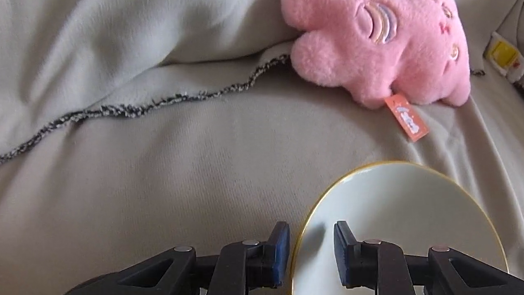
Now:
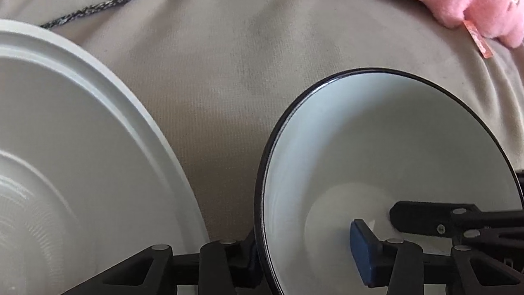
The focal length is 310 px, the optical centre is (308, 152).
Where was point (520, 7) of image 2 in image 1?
[462, 61]
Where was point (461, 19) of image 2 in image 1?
[387, 97]
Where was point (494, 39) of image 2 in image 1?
[434, 102]
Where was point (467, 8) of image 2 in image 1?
[393, 81]
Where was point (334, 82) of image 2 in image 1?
out of view
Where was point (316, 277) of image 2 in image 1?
out of view
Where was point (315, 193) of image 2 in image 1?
out of view
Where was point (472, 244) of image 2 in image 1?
on the gripper
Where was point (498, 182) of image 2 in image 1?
out of view
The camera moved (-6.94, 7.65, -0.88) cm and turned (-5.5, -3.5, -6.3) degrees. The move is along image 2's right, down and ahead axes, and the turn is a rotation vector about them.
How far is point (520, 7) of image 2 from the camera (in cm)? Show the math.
Match in image 1: (462, 61)
Lens distortion: too large to triangulate
Estimated depth: about 29.6 cm
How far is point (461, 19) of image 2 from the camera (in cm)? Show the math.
Match in image 1: (387, 97)
Lens distortion: too large to triangulate
Estimated depth: about 29.3 cm
